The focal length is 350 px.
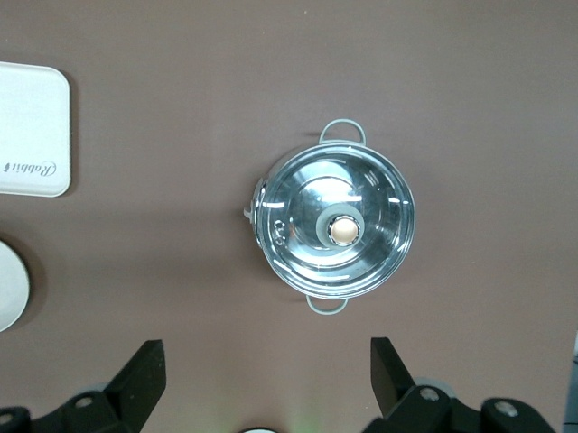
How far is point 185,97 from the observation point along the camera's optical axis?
0.608 metres

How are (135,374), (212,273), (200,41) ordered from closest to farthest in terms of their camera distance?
(135,374) < (200,41) < (212,273)

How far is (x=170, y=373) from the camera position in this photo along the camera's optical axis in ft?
2.253

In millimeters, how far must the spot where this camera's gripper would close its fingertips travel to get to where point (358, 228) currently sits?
337

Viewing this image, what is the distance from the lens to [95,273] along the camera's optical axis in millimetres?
647

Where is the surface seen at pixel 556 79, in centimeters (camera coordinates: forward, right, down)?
(64.1, 49.1, -25.6)

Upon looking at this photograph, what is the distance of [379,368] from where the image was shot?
13.3cm

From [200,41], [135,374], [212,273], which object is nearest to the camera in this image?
[135,374]

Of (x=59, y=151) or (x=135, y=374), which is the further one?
(x=59, y=151)

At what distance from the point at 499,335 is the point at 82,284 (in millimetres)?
833

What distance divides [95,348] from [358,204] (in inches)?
22.49

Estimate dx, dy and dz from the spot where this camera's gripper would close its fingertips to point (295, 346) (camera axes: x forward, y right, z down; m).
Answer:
(0.530, 0.020, 0.197)

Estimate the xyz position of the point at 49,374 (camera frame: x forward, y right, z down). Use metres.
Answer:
(0.672, -0.470, 0.305)

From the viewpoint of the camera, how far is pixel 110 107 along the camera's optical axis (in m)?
0.603

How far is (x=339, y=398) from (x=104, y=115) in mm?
705

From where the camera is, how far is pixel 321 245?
0.607 m

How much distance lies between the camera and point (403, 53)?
61.8cm

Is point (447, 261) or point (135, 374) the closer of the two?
point (135, 374)

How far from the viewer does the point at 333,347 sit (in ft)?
2.294

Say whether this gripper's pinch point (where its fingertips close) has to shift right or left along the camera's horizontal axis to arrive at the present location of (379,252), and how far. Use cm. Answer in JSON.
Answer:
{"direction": "right", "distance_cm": 15.5}

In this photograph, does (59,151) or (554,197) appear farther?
(554,197)

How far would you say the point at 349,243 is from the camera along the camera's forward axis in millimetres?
482

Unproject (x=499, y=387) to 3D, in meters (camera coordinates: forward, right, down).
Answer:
(0.736, 0.444, 0.361)

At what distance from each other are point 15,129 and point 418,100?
709mm

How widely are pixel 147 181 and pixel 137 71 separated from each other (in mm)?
189

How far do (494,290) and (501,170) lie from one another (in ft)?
0.795

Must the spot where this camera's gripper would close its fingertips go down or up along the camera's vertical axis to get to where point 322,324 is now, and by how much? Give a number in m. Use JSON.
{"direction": "down", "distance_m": 0.151}
